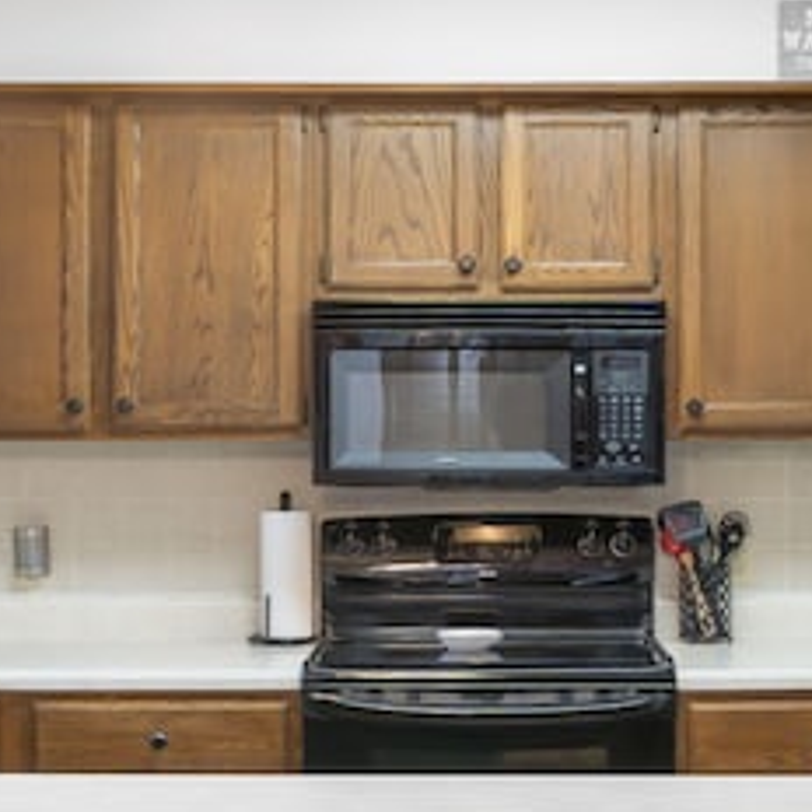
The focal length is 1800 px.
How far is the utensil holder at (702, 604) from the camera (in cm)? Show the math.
Edges: (692, 555), (703, 643)
Real size: about 19.8 cm
Size in pixels = sqrt((703 - 692)^2 + (643 - 555)^2) = 89 px
Depth = focal length * real size / size in pixels = 1800 * 19.8 / 89 = 400.4 cm
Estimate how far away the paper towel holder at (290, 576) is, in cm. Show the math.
Edges: (289, 488), (283, 645)
Real size: about 34.6 cm
Size in pixels = sqrt((289 - 283)^2 + (645 - 488)^2) = 157 px
Depth = focal length * real size / size in pixels = 1800 * 34.6 / 157 = 396.7 cm
